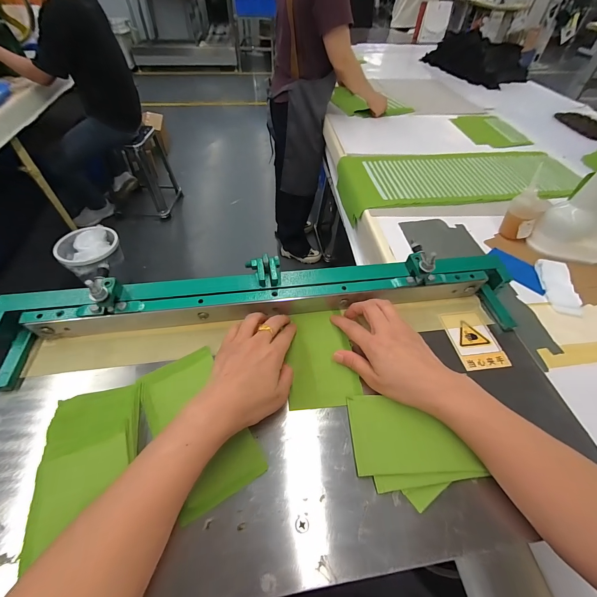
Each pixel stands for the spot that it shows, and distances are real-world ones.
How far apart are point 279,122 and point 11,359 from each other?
128.5 centimetres

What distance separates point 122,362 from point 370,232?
62.0cm

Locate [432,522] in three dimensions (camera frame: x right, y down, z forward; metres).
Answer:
(0.122, 0.203, 0.272)

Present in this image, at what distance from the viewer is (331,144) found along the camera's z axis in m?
1.121

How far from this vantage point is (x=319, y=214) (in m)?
1.889

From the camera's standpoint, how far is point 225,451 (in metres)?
0.300

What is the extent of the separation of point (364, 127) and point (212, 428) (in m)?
1.251

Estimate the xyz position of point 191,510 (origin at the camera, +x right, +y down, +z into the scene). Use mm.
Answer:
(-96, 190, 270)

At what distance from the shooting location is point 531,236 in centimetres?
72.7

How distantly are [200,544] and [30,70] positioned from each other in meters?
1.885

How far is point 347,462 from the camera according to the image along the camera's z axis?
0.988ft

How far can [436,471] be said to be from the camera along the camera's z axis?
291 mm

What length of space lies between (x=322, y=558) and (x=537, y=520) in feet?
0.614

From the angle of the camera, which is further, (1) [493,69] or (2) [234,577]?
(1) [493,69]

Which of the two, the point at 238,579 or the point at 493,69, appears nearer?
the point at 238,579

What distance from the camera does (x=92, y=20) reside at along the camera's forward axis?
4.650ft

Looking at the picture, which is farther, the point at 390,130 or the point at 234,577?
the point at 390,130

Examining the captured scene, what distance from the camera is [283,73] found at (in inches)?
44.74

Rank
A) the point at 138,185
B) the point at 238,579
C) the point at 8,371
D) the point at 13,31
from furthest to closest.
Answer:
1. the point at 138,185
2. the point at 13,31
3. the point at 8,371
4. the point at 238,579

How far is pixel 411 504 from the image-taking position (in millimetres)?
278

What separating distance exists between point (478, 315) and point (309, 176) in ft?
3.883

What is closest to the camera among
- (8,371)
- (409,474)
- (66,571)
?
(66,571)

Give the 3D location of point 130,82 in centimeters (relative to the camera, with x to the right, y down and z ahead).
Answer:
(-93.5, -120.5, 167.4)
